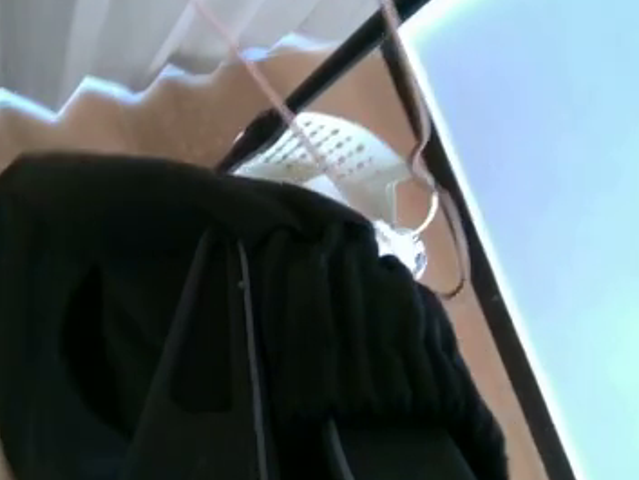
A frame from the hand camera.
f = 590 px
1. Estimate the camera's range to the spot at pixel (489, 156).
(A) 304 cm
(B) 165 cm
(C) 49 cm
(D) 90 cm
B
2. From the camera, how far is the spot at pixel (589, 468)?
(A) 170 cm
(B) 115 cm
A
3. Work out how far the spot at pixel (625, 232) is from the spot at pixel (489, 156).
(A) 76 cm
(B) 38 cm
B
